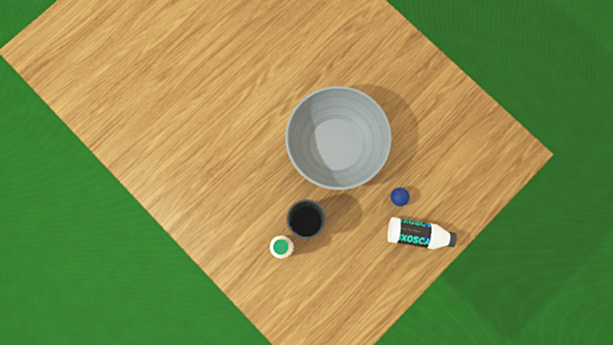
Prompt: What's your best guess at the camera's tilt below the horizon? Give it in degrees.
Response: 81

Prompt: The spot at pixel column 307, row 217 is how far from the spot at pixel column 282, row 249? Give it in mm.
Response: 128

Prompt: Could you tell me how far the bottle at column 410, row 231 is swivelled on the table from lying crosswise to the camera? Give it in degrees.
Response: 9

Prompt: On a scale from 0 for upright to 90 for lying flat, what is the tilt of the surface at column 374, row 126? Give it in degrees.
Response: 36

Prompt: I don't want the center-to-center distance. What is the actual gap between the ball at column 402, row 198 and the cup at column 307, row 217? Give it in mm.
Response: 145

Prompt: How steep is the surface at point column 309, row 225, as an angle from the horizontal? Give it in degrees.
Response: 0

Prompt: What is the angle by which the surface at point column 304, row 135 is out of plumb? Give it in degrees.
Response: 46

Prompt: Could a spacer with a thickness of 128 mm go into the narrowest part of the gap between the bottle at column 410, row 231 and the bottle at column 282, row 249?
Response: Yes

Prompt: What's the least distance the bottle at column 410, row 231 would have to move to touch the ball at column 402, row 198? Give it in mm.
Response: 25

